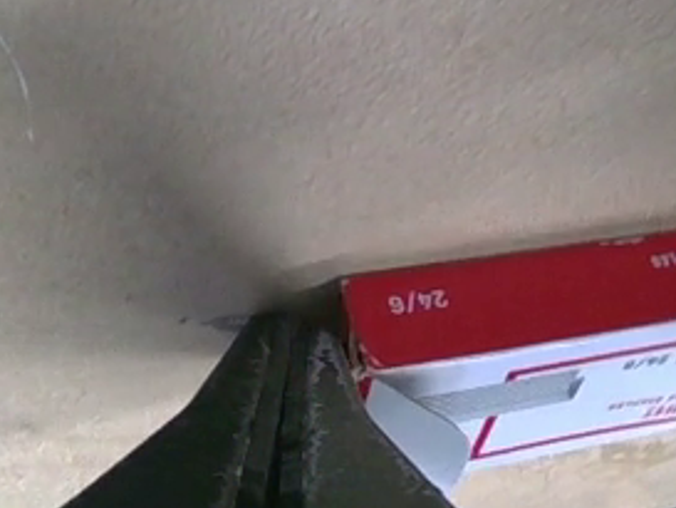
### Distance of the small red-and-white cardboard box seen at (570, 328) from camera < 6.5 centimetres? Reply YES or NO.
NO

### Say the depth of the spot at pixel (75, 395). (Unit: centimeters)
15.2 centimetres

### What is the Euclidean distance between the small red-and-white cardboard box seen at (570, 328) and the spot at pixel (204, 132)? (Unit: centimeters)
6.0 centimetres

